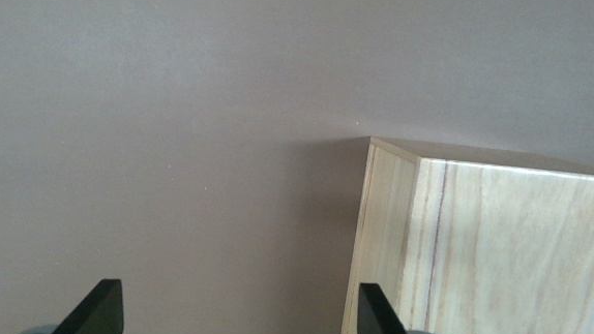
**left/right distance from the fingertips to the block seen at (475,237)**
Right by 23.4 cm.

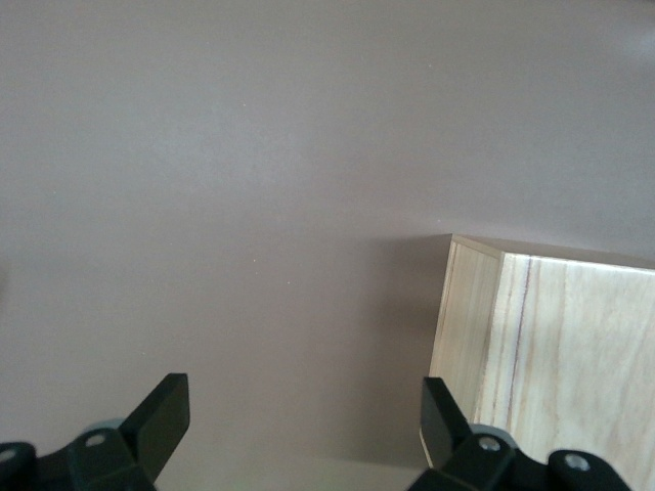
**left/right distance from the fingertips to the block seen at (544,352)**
Right by 24.3 cm.

